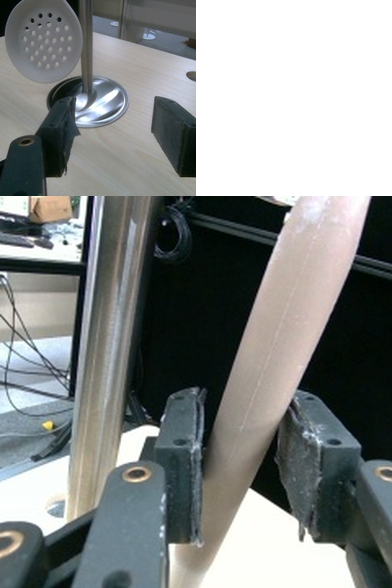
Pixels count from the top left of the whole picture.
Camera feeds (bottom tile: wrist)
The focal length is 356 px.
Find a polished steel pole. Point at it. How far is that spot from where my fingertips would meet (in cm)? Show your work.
Where the fingertips would meet: pixel (242, 415), depth ≈ 11.4 cm
Polished steel pole: pixel (113, 343), depth ≈ 11.3 cm
Forward = object depth - fingertip depth = 11.3 - 11.4 = -0.1 cm
Right of the fingertips ≈ -4.1 cm
Down from the fingertips ≈ -2.3 cm
Distance = √(forward² + right² + down²) = √((-0.1)² + (-4.1)² + (-2.3)²) = 4.7 cm
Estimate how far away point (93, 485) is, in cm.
13.6
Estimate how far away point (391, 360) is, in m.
0.96
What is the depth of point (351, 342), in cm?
100.3
